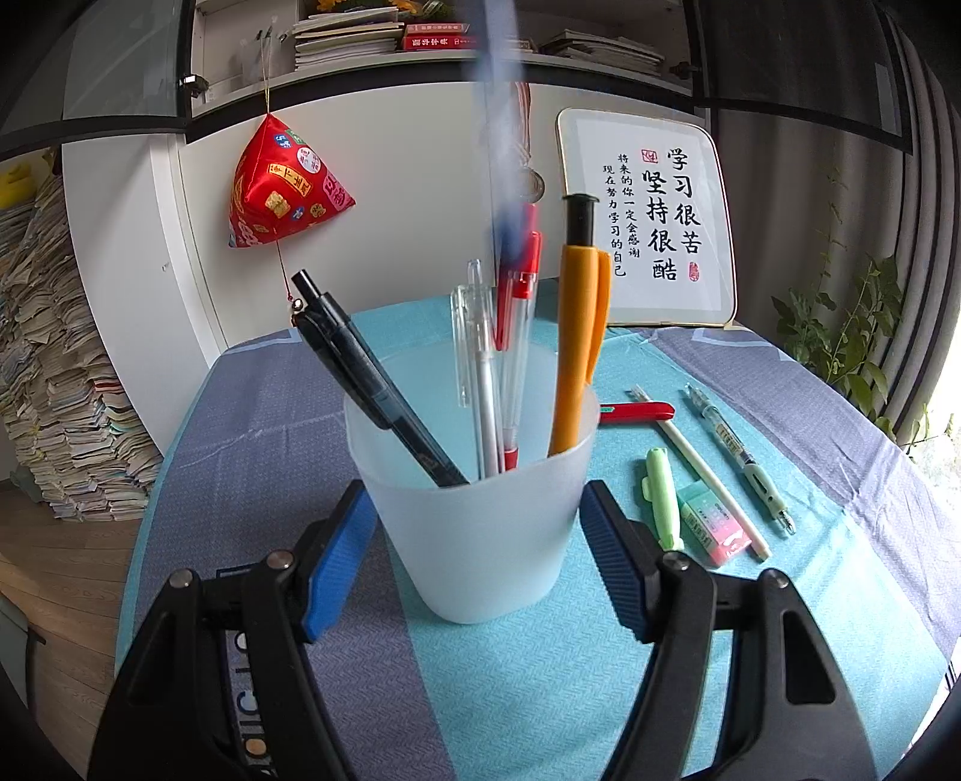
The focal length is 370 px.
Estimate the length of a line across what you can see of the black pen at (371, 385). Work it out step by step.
True size ≈ 1.4 cm
Opposite edges: (353, 400), (388, 373)
Apparent size = √((388 - 353)² + (400 - 373)²) = 44 px
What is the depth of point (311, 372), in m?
0.303
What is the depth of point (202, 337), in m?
0.492
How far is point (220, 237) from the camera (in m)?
0.451
